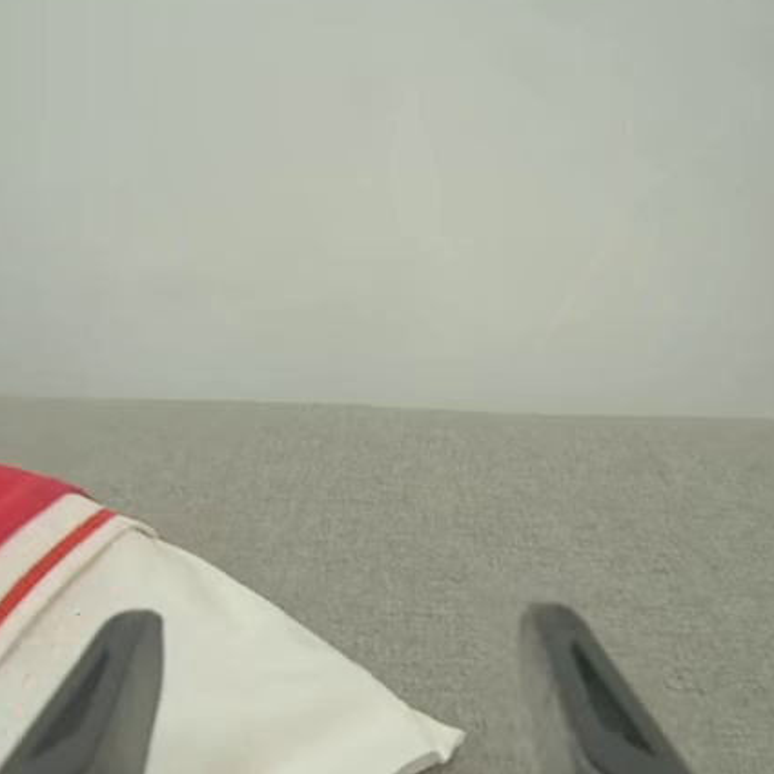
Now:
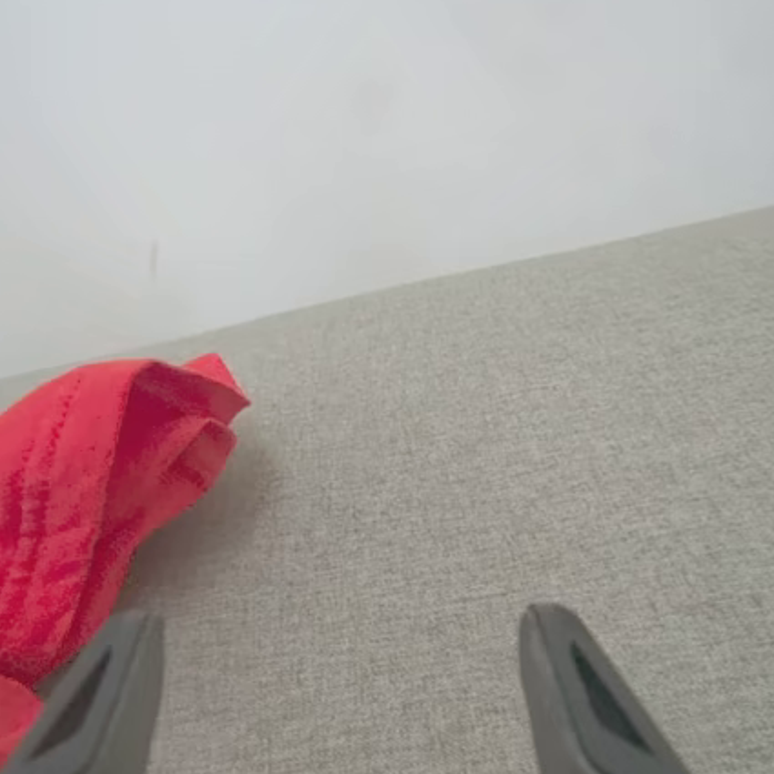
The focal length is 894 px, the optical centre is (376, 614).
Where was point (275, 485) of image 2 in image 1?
hidden
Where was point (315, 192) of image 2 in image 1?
[273, 269]
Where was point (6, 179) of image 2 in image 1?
out of view
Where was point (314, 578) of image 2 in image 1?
out of view
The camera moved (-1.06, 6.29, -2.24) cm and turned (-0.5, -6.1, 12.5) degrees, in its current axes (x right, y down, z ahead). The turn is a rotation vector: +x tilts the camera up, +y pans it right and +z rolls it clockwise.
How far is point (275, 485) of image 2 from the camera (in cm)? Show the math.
Match in image 1: hidden, so can't triangulate
Depth by eye ≈ 26.7 cm
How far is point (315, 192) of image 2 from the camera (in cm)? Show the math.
Match in image 1: (273, 269)
Lens distortion: small
Without the rotation = (273, 269) rotated by (0.5, 6.1, -12.5) degrees = (295, 284)
Disparity in y = 284 − 192 = 92 px
Pixels from centre = 284 − 614 = -330 px
Depth = (focal length × move down − pixels from centre × move ahead) / disparity = (894 × 6.29 − (-330) × (-2.24)) / 92 = (5623.26 − 739.2) / 92 = 4884.06 / 92 = 53.1 cm
